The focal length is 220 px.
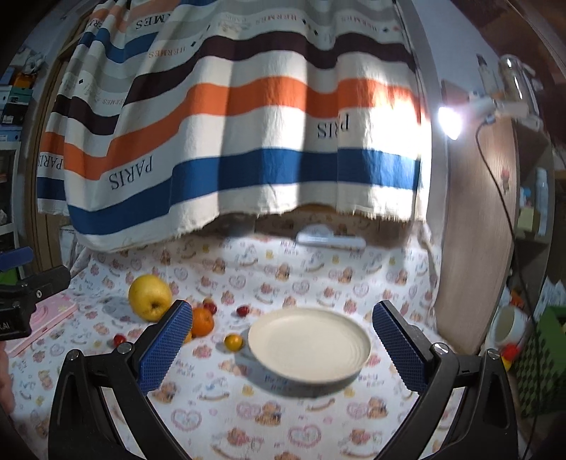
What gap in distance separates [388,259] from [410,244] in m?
0.09

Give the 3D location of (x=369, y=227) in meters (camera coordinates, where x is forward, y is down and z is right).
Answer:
(0.528, -0.028, 0.223)

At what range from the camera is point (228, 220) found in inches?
17.08

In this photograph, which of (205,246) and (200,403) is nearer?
(200,403)

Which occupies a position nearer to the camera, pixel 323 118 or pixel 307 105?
pixel 307 105

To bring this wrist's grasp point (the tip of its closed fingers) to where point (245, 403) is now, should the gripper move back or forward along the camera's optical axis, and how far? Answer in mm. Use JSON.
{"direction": "forward", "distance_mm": 74}

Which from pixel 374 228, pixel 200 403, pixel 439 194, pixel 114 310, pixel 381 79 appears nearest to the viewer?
pixel 200 403

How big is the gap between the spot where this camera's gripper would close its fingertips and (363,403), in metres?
0.21

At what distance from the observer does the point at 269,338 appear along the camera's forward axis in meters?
0.33

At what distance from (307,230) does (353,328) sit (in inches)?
9.90

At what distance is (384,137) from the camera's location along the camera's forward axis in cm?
31.6

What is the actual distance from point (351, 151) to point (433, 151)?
249 mm

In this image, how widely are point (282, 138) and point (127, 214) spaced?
345 millimetres

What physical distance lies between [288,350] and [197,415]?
0.18m

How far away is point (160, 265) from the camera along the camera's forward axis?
0.44 metres

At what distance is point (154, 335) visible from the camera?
6.9 cm

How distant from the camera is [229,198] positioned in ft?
1.27

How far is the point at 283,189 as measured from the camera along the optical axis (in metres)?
0.36

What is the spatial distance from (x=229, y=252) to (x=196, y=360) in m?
0.22

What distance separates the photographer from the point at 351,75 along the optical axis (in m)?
0.30

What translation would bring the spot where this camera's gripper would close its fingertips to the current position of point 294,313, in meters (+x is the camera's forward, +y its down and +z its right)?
(0.268, 0.107, 0.020)

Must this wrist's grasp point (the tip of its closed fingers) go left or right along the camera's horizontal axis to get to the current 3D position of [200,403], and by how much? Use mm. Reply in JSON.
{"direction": "left", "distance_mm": 99}

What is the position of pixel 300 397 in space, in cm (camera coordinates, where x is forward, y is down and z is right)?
(21.9, 19.9, 2.1)

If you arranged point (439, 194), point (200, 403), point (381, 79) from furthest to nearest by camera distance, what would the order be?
point (439, 194) > point (381, 79) > point (200, 403)

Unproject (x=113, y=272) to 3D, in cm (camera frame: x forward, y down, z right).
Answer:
(43.0, 8.7, -43.8)

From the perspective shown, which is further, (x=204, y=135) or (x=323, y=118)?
(x=323, y=118)

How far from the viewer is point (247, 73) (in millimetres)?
319
